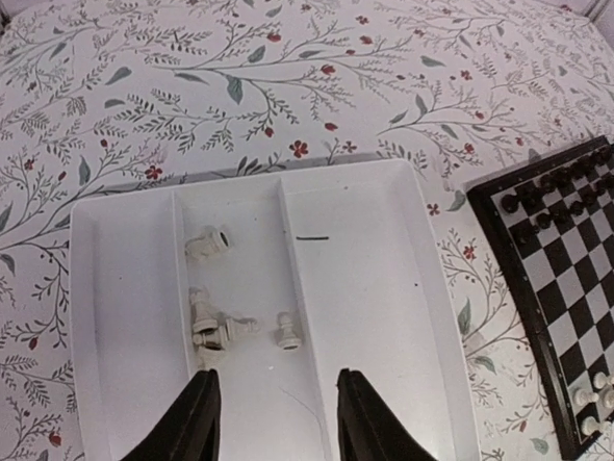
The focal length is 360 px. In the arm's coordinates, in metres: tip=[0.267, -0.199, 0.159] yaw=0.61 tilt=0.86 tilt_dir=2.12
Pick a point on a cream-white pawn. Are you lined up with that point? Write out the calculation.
Cream-white pawn: at (288, 341)
Spot straight below the gripper: (264, 366)
Offset right in the picture ≈ 0.017 m
Offset up in the picture ≈ 0.017 m
Picture right, in the arm's axes = (cos(yaw), sin(yaw)) = (cos(0.61), sin(0.61)) = (0.820, 0.573)
Picture up, in the arm's axes = (-sin(yaw), cos(yaw)) = (-0.573, 0.820)
Move = offset right × picture right + offset up × picture up = 0.017 × (0.820, 0.573) + 0.017 × (-0.573, 0.820) = (0.004, 0.024) m
Goal = tip + move = (0.267, -0.199) + (0.004, 0.024) = (0.271, -0.175) m
Distance to move = √(0.004² + 0.024²) = 0.024 m
Lined up (within 0.02 m)? 0.024 ≥ 0.02, so no
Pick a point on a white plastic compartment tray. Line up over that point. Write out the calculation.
White plastic compartment tray: at (365, 291)
Spot straight below the gripper: (264, 366)
Offset right in the picture ≈ 0.077 m
Offset up in the picture ≈ 0.054 m
Picture right, in the arm's axes = (cos(yaw), sin(yaw)) = (cos(0.61), sin(0.61)) = (0.820, 0.573)
Picture up, in the arm's axes = (-sin(yaw), cos(yaw)) = (-0.573, 0.820)
Move = offset right × picture right + offset up × picture up = 0.077 × (0.820, 0.573) + 0.054 × (-0.573, 0.820) = (0.032, 0.088) m
Goal = tip + move = (0.267, -0.199) + (0.032, 0.088) = (0.299, -0.111) m
Distance to move = √(0.032² + 0.088²) = 0.094 m
Lined up already (within 0.02 m)? 0.094 ≥ 0.02, so no
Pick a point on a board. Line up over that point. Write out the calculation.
Board: at (553, 250)
Spot straight below the gripper: (264, 366)
Offset right in the picture ≈ 0.266 m
Offset up in the picture ≈ 0.077 m
Picture right, in the arm's axes = (cos(yaw), sin(yaw)) = (cos(0.61), sin(0.61)) = (0.820, 0.573)
Picture up, in the arm's axes = (-sin(yaw), cos(yaw)) = (-0.573, 0.820)
Move = offset right × picture right + offset up × picture up = 0.266 × (0.820, 0.573) + 0.077 × (-0.573, 0.820) = (0.174, 0.216) m
Goal = tip + move = (0.267, -0.199) + (0.174, 0.216) = (0.441, 0.017) m
Distance to move = √(0.174² + 0.216²) = 0.277 m
Lined up already (within 0.02 m)? 0.277 ≥ 0.02, so no
